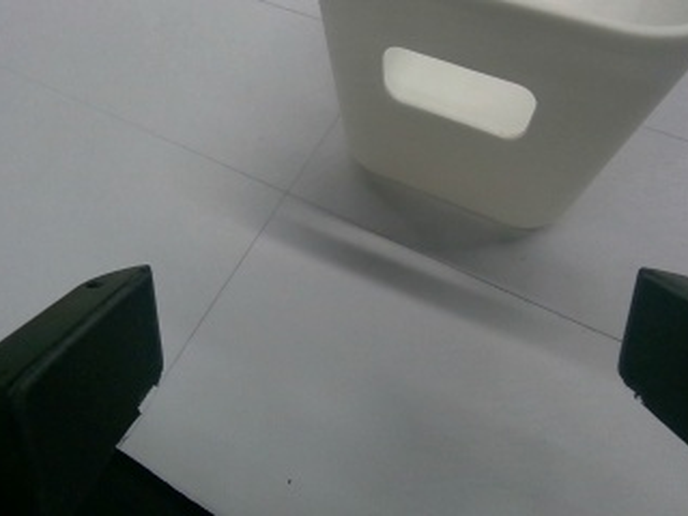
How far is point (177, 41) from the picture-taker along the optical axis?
231 mm

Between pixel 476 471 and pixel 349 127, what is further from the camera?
pixel 349 127

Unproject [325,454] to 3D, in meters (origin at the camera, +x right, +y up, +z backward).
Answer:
(-0.006, -0.064, -0.151)

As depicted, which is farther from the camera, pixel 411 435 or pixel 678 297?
pixel 411 435

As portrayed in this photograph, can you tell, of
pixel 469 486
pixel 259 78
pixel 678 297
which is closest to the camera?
pixel 678 297

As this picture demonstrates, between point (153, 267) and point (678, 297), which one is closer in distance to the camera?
point (678, 297)

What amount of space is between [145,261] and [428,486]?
0.13m

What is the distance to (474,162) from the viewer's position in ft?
0.49

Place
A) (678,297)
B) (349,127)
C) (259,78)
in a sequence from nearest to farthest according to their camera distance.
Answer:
(678,297) → (349,127) → (259,78)

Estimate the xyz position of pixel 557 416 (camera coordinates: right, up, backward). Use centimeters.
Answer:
(7.0, -5.2, -15.2)

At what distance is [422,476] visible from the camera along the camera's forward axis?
14.7cm

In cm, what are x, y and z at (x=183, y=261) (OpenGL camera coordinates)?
(-6.2, -0.1, -18.1)

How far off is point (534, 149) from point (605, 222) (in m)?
0.07

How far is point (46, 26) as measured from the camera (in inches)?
9.55

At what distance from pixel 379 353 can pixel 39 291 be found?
13.3 cm

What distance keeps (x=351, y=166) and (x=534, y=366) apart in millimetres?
103

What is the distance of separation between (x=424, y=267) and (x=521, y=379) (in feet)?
0.17

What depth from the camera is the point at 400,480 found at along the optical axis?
0.15 metres

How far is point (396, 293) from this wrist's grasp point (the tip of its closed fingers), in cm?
6.0

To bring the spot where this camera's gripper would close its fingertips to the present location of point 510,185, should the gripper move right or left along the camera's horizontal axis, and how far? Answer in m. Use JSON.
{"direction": "right", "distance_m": 0.045}

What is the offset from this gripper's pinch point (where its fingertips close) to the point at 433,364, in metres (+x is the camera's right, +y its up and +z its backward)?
(0.022, -0.028, -0.048)

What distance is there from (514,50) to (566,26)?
1.3cm

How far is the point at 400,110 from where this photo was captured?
0.14 metres

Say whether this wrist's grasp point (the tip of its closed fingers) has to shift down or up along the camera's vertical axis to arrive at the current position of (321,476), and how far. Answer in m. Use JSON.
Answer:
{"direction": "down", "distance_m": 0.061}

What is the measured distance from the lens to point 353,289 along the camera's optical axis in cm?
17.3

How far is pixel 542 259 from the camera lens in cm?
17.3

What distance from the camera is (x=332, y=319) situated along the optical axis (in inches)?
6.64
